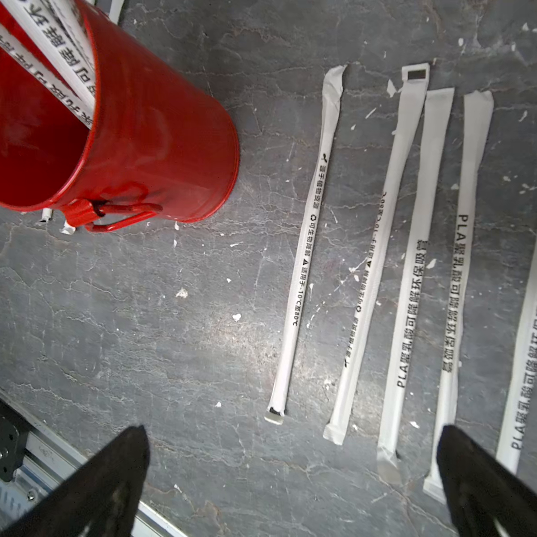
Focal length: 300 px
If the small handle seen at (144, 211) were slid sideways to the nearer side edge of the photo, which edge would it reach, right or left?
left
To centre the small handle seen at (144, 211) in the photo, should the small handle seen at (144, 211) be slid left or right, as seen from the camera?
right
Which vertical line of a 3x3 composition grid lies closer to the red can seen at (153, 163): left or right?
left
